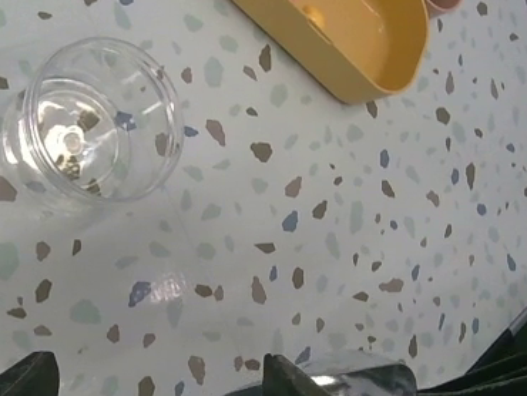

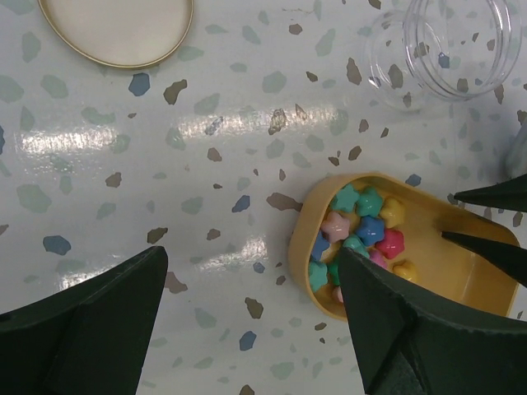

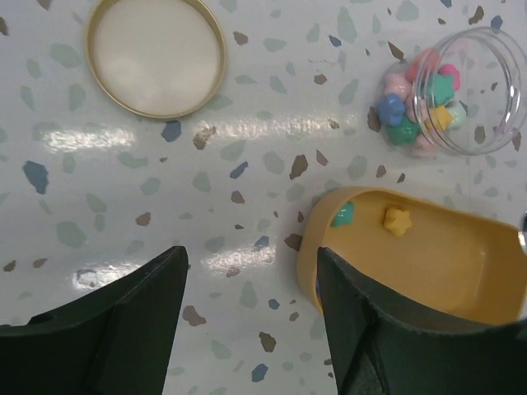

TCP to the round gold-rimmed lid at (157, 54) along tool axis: 5.2 inches
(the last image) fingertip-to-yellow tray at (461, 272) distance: 9.2 inches
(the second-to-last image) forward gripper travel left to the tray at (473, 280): 2.2 inches
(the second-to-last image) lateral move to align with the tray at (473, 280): 7.7 inches to the right
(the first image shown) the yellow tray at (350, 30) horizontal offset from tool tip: 5.6 inches to the right
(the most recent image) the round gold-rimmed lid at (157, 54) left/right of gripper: left
